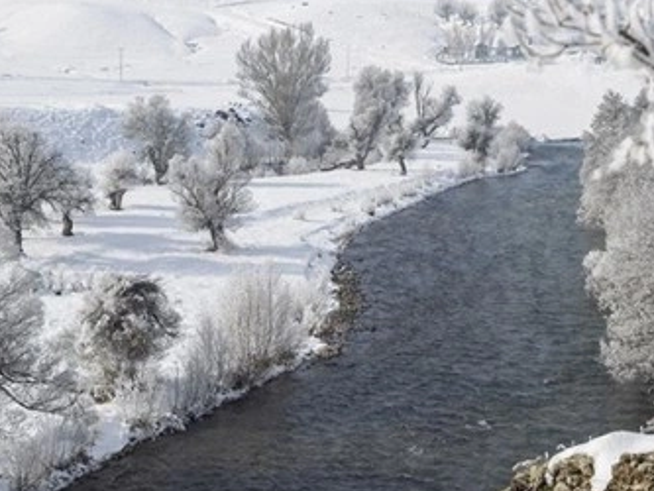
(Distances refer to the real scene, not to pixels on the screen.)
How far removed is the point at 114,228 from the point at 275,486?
1182 inches

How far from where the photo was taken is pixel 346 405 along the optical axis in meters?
26.1

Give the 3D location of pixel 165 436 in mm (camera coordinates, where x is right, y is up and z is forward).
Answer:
(-4226, -5051, 24758)

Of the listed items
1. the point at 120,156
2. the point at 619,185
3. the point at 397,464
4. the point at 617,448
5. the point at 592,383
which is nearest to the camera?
the point at 617,448

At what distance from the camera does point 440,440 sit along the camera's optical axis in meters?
23.2

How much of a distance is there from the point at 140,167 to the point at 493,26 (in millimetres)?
70782

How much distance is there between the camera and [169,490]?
2182cm

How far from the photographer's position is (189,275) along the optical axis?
39.9m

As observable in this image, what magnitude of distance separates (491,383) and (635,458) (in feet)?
59.5

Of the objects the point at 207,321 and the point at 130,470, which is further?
the point at 207,321

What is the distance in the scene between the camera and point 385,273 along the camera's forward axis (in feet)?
133

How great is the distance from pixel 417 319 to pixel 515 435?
10.8 metres

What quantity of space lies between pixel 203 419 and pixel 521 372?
31.2 feet

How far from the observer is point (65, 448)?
74.9 feet

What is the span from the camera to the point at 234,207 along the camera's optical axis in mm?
45596

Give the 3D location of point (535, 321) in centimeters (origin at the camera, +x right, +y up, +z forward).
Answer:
(750, -272, 3255)

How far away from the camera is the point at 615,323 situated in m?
24.8

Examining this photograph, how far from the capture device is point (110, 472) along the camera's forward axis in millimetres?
22792

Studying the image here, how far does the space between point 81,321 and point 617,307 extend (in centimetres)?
1571

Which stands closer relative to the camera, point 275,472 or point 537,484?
point 537,484

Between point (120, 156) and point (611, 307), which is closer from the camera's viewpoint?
point (611, 307)

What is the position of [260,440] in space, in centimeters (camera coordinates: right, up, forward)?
(-172, -510, 2428)

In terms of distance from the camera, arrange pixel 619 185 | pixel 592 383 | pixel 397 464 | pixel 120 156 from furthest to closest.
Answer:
pixel 120 156, pixel 619 185, pixel 592 383, pixel 397 464
